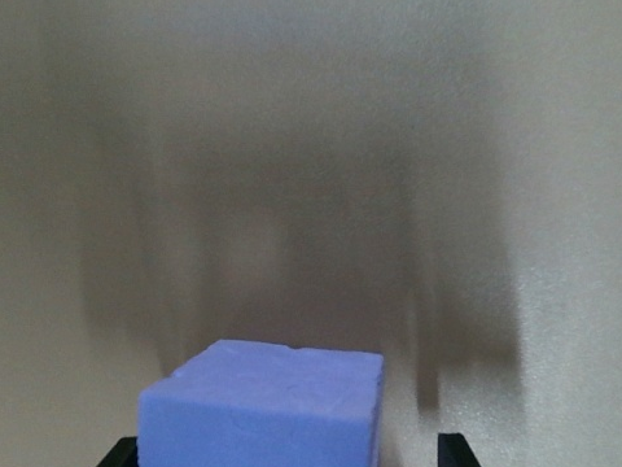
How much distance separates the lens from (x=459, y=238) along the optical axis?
6.46 inches

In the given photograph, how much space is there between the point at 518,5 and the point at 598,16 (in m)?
0.024

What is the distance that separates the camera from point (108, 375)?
189 mm

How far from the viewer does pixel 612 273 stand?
156 millimetres

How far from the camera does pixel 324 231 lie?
17.2cm

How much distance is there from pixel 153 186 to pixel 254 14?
69 mm

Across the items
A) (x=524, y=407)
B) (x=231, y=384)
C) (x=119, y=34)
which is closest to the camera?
(x=231, y=384)

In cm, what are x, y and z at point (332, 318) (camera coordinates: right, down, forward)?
(0.7, 3.0, 17.3)

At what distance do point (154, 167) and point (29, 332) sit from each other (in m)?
0.083

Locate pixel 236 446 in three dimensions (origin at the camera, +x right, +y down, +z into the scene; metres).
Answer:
(-0.017, 0.049, 0.114)

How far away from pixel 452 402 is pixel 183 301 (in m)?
0.101

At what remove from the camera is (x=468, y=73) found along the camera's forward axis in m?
0.162

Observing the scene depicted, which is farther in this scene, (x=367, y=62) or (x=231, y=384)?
(x=367, y=62)

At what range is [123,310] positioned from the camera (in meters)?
0.187

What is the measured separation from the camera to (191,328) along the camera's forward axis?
18.2 centimetres

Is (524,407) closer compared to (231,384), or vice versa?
(231,384)

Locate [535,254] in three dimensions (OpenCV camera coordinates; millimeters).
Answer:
(73, 7, 160)

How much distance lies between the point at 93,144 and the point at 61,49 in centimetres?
3.6

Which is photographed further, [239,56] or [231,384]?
[239,56]

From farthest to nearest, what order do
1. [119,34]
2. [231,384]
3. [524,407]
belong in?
[119,34]
[524,407]
[231,384]

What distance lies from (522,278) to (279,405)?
0.303 ft

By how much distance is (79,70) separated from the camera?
0.187 m

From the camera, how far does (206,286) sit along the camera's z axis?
0.181 m
